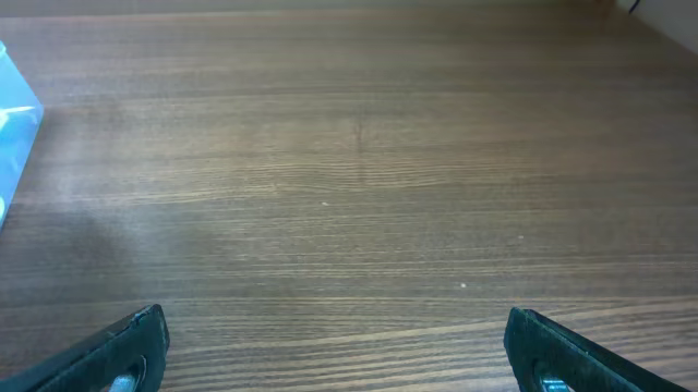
Which one is closer up, pixel 34,210 or pixel 148,345?
A: pixel 148,345
B: pixel 34,210
Answer: A
Which one is closer up, pixel 542,222 or pixel 331,327?
A: pixel 542,222
B: pixel 331,327
Answer: B
Which one is closer up, pixel 335,296 or pixel 17,179?
A: pixel 17,179
B: pixel 335,296
Answer: B
what's the real distance pixel 331,327 to pixel 542,222
A: 185 mm
B: 131 mm
Answer: A
What's the depth of pixel 497,299 in this frame?
A: 374 mm
B: 596 mm
C: 147 mm
D: 235 mm
Answer: D
